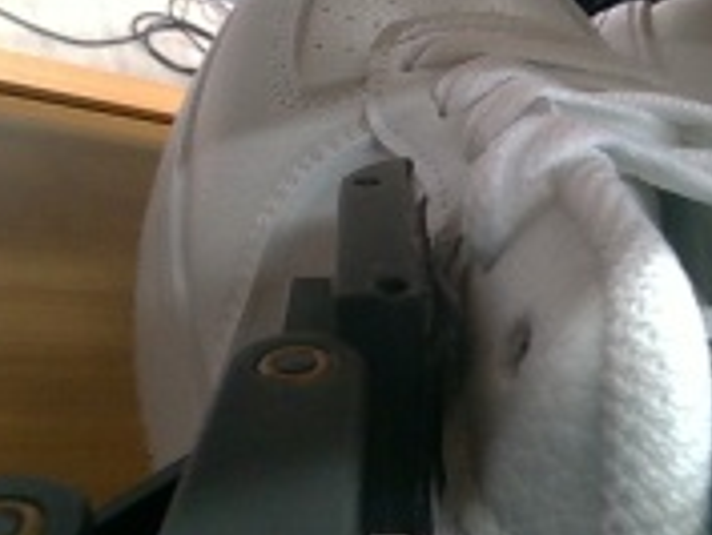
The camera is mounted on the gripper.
Do you think point [327, 122] or point [74, 303] is closer to the camera? Answer: That would be point [327, 122].
Any idea how far point [532, 355] is from point [74, 303]? A rough figure will do. Answer: Roughly 172 millimetres.
Is point [191, 18] nearer to the camera than point [532, 355], or the other way round? Answer: Point [532, 355], by the look of it.
Figure out whether point [74, 376] or point [436, 444] is nearer the camera. Answer: I'd say point [436, 444].
how far away is point [22, 440] from the camera in this shot
A rough figure will do. Answer: Maybe 189 millimetres.
